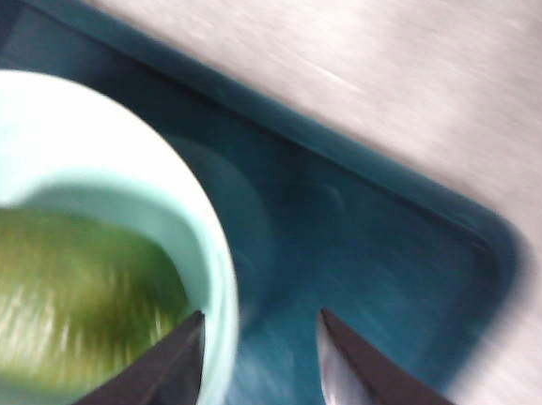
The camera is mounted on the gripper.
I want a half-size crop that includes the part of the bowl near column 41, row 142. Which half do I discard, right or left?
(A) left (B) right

(B) right

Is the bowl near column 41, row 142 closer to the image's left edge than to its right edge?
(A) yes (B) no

(A) yes

